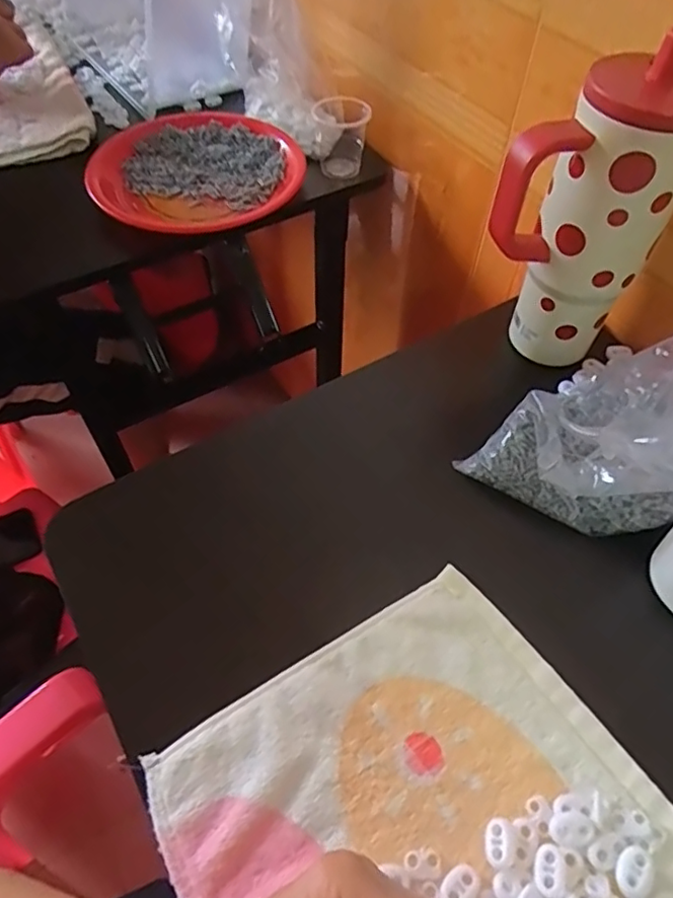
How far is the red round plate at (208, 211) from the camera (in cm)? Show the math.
Opposite edges: (84, 169), (307, 169)
Physical span ≈ 25.1 cm
Apparent span = 307 - 84 = 223 px
Focal length ≈ 590 px
Distance = focal length · physical span / apparent span = 590 · 25.1 / 223 = 66.4 cm
